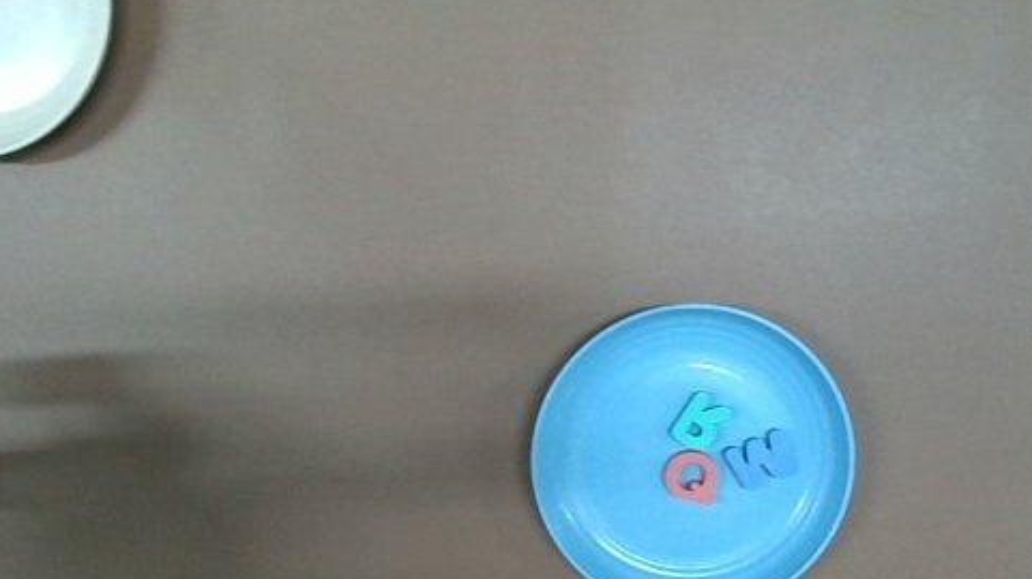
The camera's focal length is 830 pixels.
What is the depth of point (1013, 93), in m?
0.488
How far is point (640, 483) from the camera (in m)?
0.531
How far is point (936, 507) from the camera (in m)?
0.533
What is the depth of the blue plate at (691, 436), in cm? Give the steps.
True size ≈ 19.7 cm
Edges: (533, 459), (854, 459)
Size in the image = 854 − 533 = 321 px
Distance = focal length × true size / size in the image = 830 × 19.7 / 321 = 50.9 cm
